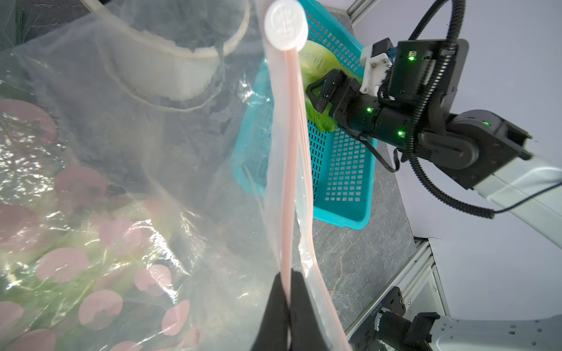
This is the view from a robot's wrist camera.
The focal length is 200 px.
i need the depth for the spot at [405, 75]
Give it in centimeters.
~21.9 centimeters

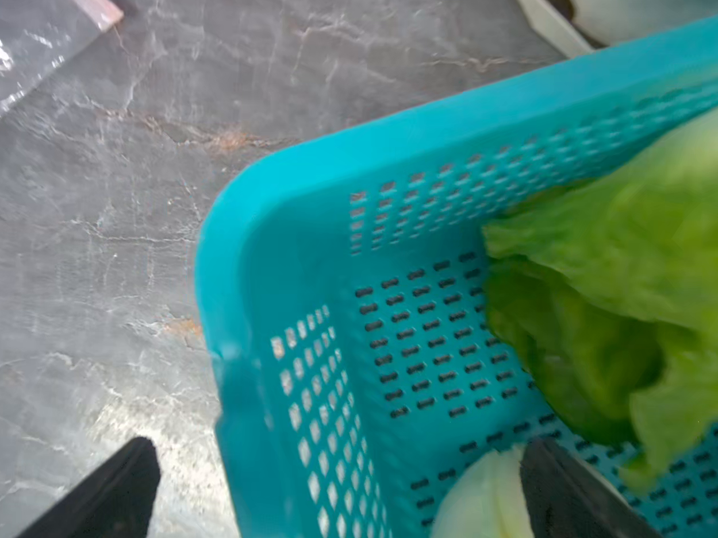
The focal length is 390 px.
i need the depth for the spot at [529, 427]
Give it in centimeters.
~21.8 centimeters

